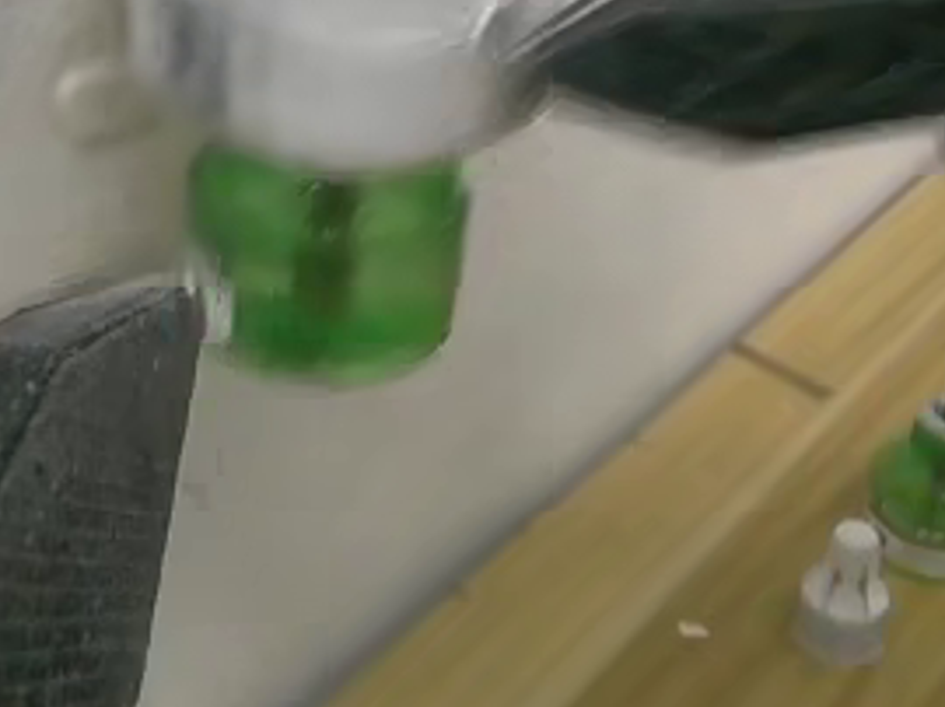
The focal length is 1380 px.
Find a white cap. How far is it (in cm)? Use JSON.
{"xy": [845, 596], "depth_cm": 38.5}
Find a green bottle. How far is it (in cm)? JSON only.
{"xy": [939, 477], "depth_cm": 41.0}
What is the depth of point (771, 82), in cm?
17.1
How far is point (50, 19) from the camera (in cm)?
19.3
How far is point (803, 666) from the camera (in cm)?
38.0
